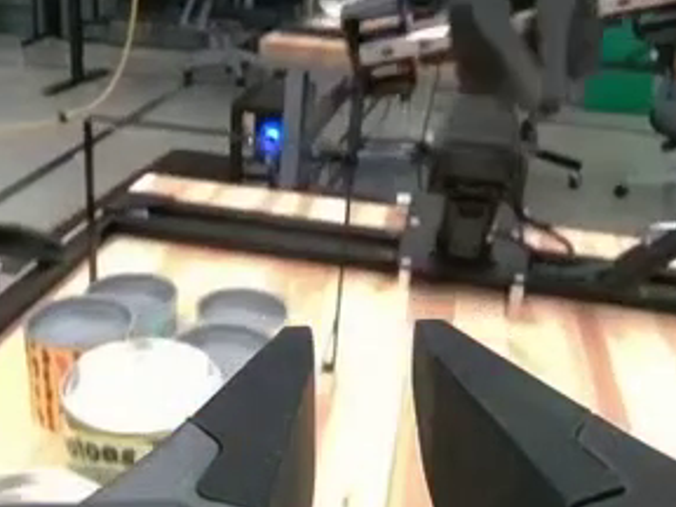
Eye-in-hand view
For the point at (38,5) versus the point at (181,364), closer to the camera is the point at (181,364).
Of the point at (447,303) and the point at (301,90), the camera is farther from the point at (301,90).
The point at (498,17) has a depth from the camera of 14.8 inches.
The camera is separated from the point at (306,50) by 79.5 inches.
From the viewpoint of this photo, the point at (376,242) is 31.7 inches away.
